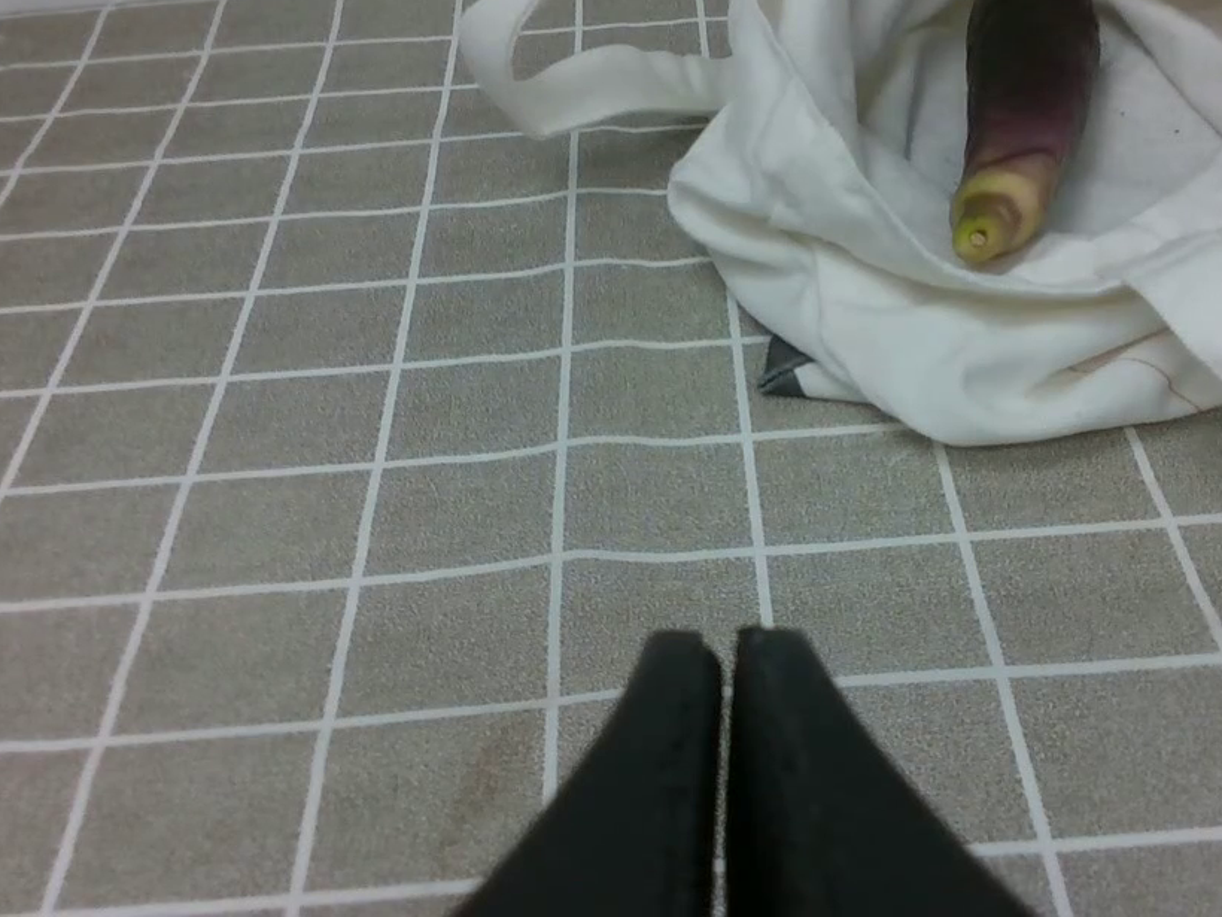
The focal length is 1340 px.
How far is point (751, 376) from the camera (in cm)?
34.9
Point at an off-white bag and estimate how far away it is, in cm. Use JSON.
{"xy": [1203, 292], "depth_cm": 27.9}
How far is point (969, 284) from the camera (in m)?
0.310
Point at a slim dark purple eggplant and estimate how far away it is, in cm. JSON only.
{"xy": [1030, 20], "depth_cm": 40.0}
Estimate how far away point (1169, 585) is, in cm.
29.4
